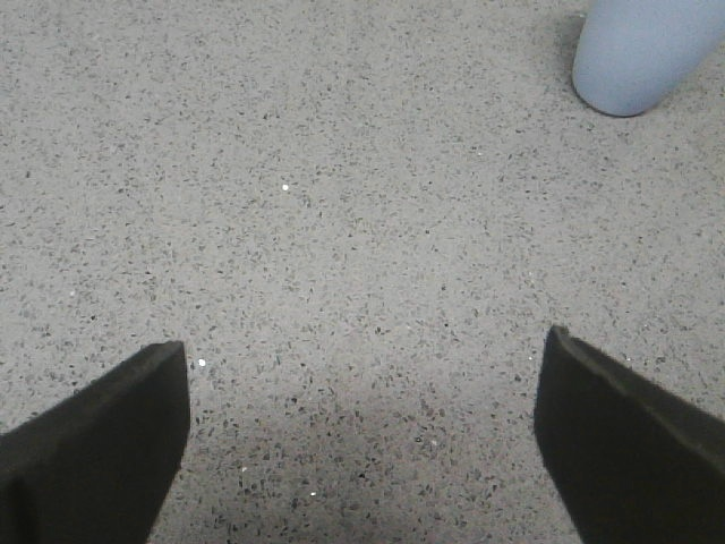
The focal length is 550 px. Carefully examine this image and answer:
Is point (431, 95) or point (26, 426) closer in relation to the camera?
point (26, 426)

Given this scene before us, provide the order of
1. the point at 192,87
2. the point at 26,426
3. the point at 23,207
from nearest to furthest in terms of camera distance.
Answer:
the point at 26,426 → the point at 23,207 → the point at 192,87

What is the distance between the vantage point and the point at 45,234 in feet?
0.905

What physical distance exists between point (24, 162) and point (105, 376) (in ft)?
0.841

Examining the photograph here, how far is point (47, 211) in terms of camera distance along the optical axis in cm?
28.2

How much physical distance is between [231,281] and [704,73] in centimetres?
33.7

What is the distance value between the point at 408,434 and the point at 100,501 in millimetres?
183

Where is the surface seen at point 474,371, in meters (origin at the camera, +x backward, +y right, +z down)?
(-0.261, 0.052, 0.058)

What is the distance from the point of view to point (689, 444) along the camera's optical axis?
69 mm

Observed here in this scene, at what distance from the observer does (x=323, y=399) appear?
24.8 centimetres

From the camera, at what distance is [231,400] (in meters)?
0.245

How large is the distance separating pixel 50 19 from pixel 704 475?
15.86 inches

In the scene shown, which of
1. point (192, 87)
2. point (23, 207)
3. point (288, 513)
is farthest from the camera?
point (192, 87)

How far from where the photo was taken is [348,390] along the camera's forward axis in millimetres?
251

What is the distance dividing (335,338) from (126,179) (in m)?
0.141

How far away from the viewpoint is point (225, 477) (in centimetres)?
23.0

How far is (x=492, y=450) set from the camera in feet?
0.800

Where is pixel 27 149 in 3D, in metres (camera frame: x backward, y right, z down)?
(-0.300, -0.179, -0.052)

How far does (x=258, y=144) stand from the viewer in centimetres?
31.4

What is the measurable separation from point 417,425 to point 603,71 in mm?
226

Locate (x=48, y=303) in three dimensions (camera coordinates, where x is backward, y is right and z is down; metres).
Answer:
(-0.259, -0.146, 0.026)

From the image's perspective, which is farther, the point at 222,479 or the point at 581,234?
the point at 581,234

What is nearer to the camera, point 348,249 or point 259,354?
point 259,354
